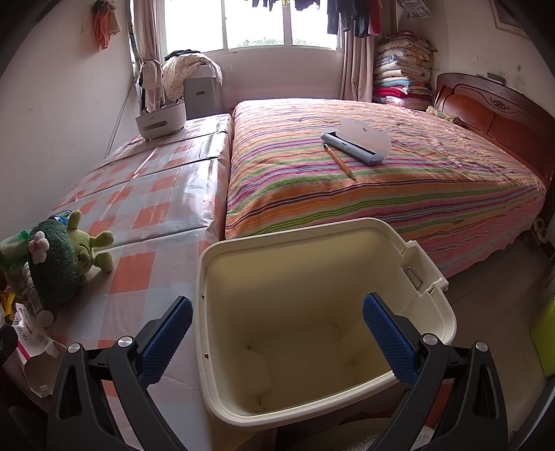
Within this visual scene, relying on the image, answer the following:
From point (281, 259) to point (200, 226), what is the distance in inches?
4.31

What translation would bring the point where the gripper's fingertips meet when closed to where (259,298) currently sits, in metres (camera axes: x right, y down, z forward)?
(-0.023, 0.037, 0.115)

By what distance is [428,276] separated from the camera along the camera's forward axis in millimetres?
176

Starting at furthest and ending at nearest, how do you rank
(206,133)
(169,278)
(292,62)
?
(292,62) → (206,133) → (169,278)

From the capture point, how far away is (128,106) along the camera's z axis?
40.81 inches

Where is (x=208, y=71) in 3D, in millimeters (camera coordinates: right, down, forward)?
(-661, -1583, 1517)

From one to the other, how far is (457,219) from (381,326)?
0.502m

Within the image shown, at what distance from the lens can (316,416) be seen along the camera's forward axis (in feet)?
0.322

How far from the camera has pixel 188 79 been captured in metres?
1.504

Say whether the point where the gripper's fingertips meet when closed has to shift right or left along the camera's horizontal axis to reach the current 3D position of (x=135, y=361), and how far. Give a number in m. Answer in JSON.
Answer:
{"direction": "left", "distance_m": 0.054}

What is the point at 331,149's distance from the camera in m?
0.405

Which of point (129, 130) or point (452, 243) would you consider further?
point (129, 130)

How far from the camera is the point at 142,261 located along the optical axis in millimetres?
211

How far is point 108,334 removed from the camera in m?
0.139

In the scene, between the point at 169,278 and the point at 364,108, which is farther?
the point at 364,108

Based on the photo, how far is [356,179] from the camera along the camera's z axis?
12.48 inches

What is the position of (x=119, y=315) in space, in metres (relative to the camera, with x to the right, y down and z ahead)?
(-0.156, 0.078, 0.156)

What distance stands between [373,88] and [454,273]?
8.450 feet

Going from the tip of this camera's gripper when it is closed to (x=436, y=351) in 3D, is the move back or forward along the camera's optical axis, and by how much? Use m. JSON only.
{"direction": "back", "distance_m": 0.077}

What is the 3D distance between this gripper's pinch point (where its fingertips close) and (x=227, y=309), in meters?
0.121

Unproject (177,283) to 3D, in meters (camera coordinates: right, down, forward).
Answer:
(-0.097, 0.046, 0.188)

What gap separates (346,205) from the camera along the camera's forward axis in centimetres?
30.7

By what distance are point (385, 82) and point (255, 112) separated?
6.935 feet

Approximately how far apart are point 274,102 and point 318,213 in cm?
111.4

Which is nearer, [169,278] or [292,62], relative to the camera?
[169,278]

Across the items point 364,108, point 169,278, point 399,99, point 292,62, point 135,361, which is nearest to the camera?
point 135,361

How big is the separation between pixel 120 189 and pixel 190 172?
0.177m
